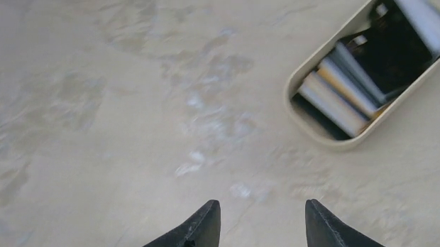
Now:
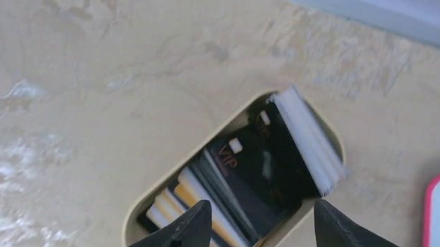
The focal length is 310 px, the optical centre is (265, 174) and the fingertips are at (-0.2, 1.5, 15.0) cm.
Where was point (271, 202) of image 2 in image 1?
[391, 77]
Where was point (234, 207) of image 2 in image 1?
[364, 81]
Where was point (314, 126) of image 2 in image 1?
[422, 5]
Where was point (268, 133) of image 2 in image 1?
[385, 25]
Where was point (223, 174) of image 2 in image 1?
[354, 56]
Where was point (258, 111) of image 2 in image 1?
[376, 10]
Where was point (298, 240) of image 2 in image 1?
[417, 110]
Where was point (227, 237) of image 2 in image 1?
[358, 102]
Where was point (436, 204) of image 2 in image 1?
out of view
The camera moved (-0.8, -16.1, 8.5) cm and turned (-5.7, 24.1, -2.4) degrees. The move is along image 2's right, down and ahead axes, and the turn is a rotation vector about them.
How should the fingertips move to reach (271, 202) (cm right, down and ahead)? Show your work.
Same point in image 1: (391, 77)
Lens distortion: small
Without the rotation = (391, 77) rotated by (5.7, -24.1, 2.4) degrees = (260, 53)
Parallax in y = 53 - 202 = -149 px
Pixels from centre = 53 - 174 = -121 px
Depth = (focal length * move down - pixels from centre * move ahead) / parallax = (310 * (-16.1) - (-121) * 8.5) / (-149) = (-4991 - (-1028.5)) / (-149) = -3962.5 / (-149) = 26.6 cm
Right of the camera = (x - centre x) * depth / focal length = (271 - 265) * 26.6 / 310 = 0.5 cm
Down from the camera = (y - centre y) * depth / focal length = (202 - 174) * 26.6 / 310 = 2.4 cm
Offset = (right, down, depth) - fingertips = (0.5, 2.4, 26.6) - (-0.2, 1.5, 15.0) = (0.7, 0.9, 11.6) cm
Between the fingers? no
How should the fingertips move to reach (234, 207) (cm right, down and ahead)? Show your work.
Same point in image 1: (364, 81)
Lens distortion: small
Without the rotation = (364, 81) rotated by (5.7, -24.1, 2.4) degrees = (236, 52)
Parallax in y = 52 - 207 = -155 px
Pixels from centre = 52 - 174 = -122 px
Depth = (focal length * move down - pixels from centre * move ahead) / parallax = (310 * (-16.1) - (-122) * 8.5) / (-155) = (-4991 - (-1037)) / (-155) = -3954 / (-155) = 25.5 cm
Right of the camera = (x - centre x) * depth / focal length = (234 - 265) * 25.5 / 310 = -2.5 cm
Down from the camera = (y - centre y) * depth / focal length = (207 - 174) * 25.5 / 310 = 2.7 cm
Offset = (right, down, depth) - fingertips = (-2.5, 2.7, 25.5) - (-0.2, 1.5, 15.0) = (-2.3, 1.2, 10.5) cm
Between the fingers? no
